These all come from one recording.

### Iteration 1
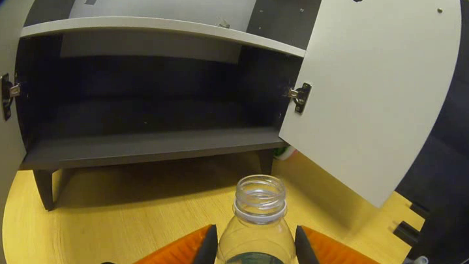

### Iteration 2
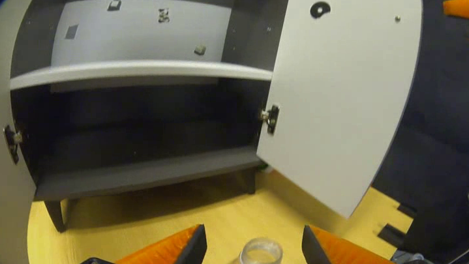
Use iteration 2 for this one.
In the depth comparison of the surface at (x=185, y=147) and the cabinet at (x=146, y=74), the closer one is the cabinet at (x=146, y=74).
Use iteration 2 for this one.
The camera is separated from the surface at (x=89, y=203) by 36.2 cm.

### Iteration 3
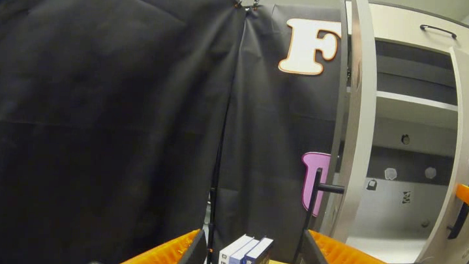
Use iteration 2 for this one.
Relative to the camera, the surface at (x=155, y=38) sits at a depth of 45.8 cm.
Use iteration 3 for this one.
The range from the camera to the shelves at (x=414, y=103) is 32.0 cm.
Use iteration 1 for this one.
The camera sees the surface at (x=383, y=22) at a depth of 20.0 cm.
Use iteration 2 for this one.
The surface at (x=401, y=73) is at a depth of 17.9 cm.
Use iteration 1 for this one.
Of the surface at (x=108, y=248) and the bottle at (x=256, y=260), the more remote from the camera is the surface at (x=108, y=248).
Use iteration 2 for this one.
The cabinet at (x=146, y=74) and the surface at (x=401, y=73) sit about 32.5 cm from each other.
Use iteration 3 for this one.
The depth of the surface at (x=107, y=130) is 37.3 cm.
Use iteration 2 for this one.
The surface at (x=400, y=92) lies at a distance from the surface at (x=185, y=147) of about 39.0 cm.
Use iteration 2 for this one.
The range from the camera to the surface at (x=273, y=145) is 38.9 cm.
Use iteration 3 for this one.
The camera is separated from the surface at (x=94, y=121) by 34.3 cm.
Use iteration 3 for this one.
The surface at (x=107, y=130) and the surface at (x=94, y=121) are 3.9 cm apart.
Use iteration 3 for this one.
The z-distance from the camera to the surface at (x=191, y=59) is 54.2 cm.
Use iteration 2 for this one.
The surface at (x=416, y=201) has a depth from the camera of 79.2 cm.
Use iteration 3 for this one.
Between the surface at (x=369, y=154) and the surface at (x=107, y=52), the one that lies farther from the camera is the surface at (x=107, y=52).
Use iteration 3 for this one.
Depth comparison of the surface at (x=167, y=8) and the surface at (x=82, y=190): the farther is the surface at (x=167, y=8).
